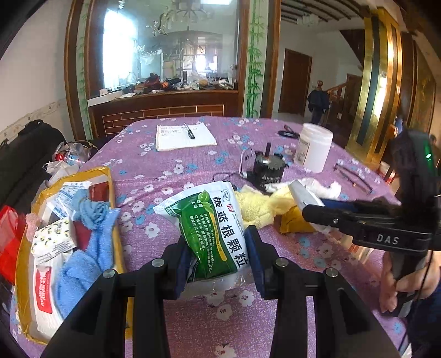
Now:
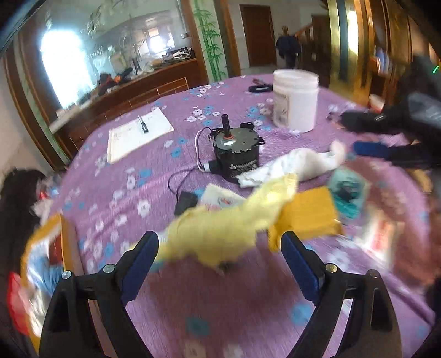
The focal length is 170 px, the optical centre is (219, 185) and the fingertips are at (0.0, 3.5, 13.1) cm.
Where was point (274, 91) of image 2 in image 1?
[300, 138]
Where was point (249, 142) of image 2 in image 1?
[279, 165]
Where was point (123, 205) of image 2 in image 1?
[172, 181]
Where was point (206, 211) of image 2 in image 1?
[248, 192]
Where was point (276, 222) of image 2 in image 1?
[287, 216]
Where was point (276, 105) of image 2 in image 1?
[298, 148]
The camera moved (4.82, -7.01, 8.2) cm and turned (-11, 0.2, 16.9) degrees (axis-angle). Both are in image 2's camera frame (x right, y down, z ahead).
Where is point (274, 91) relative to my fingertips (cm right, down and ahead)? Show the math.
Match in image 1: (300, 138)
Lens distortion: too large to triangulate
Depth by eye ~ 25.9 cm
Right of the camera ~ 9.9 cm
Down from the camera ~ -16.9 cm
Offset = (right, down, depth) - fingertips = (9.9, -16.9, 25.9) - (0.0, 3.5, 13.1) = (9.9, -20.4, 12.8) cm
Between the fingers? no
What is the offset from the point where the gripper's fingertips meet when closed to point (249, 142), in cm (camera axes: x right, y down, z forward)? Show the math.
Match in image 1: (279, 165)
Lens distortion: small
Corrected for the turn = (279, 165) rotated by (11, -0.2, -16.9) degrees = (268, 113)
Disparity in y = 113 - 142 = -29 px
Pixels from centre = 113 - 185 = -72 px
Depth = (focal length * move down - pixels from centre * move ahead) / disparity = (170 * (-7.01) - (-72) * 8.2) / (-29) = (-1191.7 - (-590.4)) / (-29) = -601.3 / (-29) = 20.7 cm
Right of the camera ~ 3.7 cm
Down from the camera ~ -5.4 cm
Offset = (right, down, depth) - fingertips = (3.7, -5.4, 20.7) - (0.0, 3.5, 13.1) = (3.7, -8.9, 7.6) cm
Between the fingers? no
